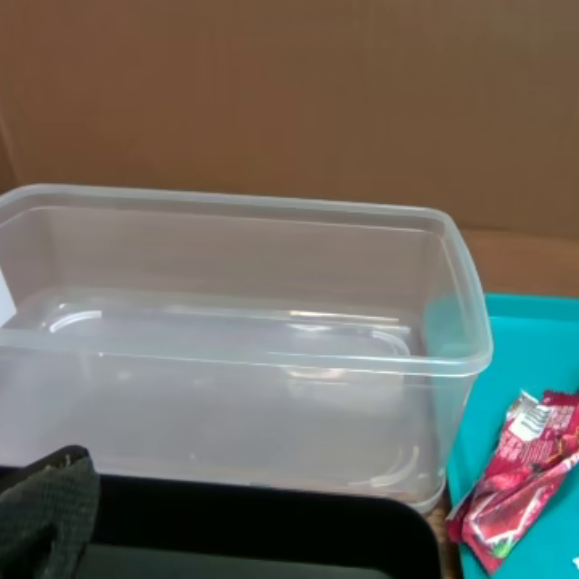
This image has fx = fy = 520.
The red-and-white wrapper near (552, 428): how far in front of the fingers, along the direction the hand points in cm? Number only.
15.6
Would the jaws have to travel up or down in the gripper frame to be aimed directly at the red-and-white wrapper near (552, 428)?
down
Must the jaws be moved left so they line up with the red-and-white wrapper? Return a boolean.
false
